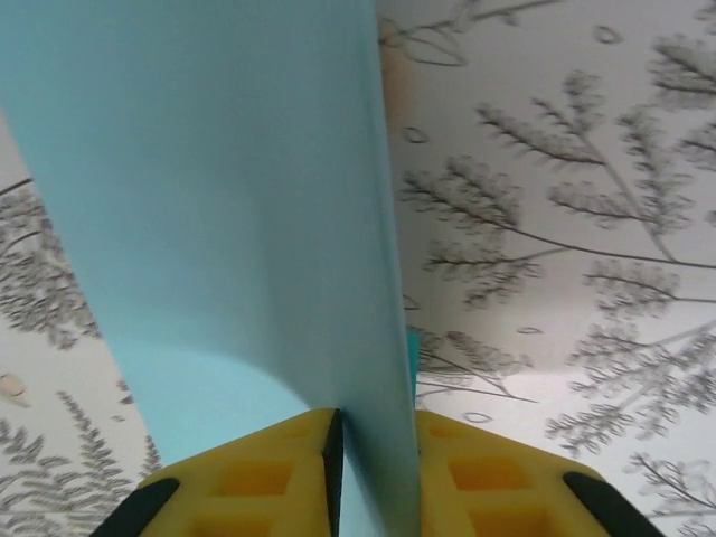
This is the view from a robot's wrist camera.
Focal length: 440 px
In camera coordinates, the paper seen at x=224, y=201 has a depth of ten centimetres.
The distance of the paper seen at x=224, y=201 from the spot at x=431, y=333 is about six centimetres.
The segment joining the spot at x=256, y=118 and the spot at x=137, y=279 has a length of five centimetres.
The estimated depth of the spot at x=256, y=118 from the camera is nine centimetres.
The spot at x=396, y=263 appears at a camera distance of ten centimetres.
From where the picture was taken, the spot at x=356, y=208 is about nine centimetres away.
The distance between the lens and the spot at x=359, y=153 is nine centimetres.
